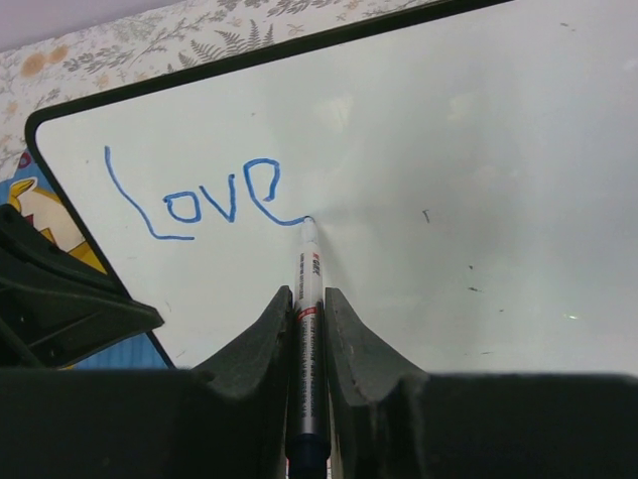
Could you estimate how far the surface at (634, 335) is from the camera (cm)? Just the number. -> 21.3
How far away does the surface at (88, 414) sit from the point where this was shot (cm)? Just the number. -> 3.1
Using depth, how far is the surface at (634, 335) from the surface at (362, 347) (cm)? Just the number. -> 18.9
